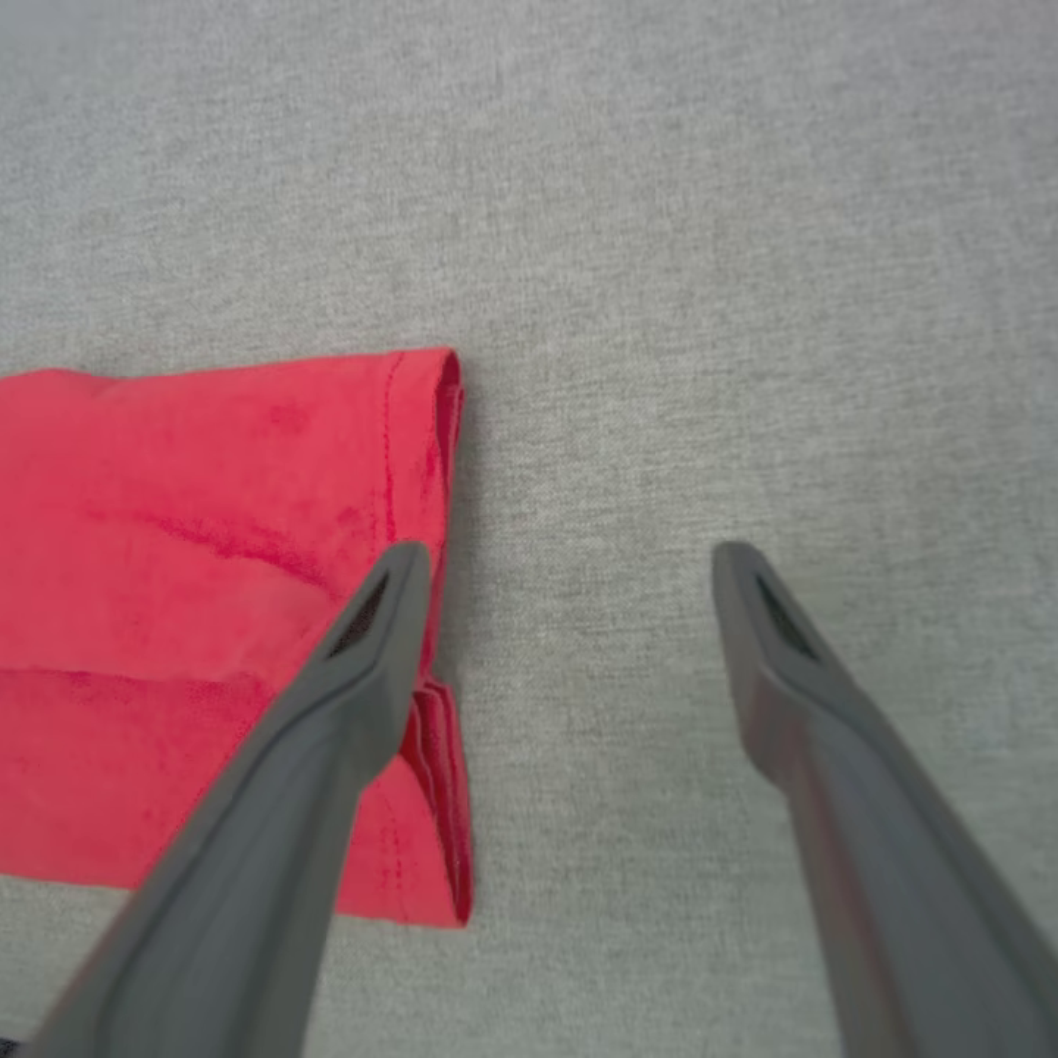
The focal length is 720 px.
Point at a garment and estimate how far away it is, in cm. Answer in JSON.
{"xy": [62, 589], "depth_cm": 19.1}
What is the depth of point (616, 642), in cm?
16.8
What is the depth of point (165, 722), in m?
0.186
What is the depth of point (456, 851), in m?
0.169
